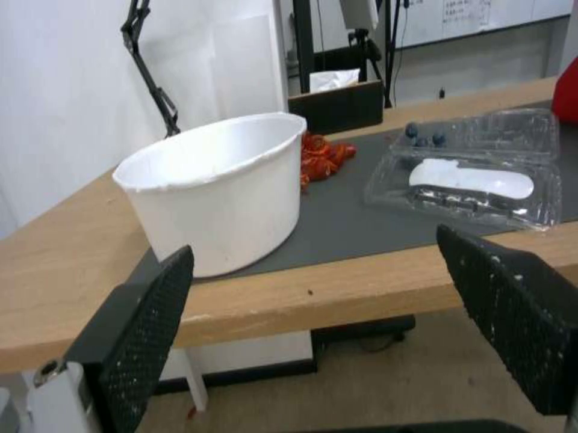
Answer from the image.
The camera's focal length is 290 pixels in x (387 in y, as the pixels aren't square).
Q1. Give the depth of the surface at [357, 410] relative to the camera. I need it in millimetres. Digits only.
A1. 1043

Q2. Give the depth of the surface at [413, 368] relative to the camera. I need it in millimetres. Digits only.
A2. 1133

Q3. Tell me the distance from the viewpoint to the surface at [500, 297]. I need it in millimetres. Digits only.
A3. 83

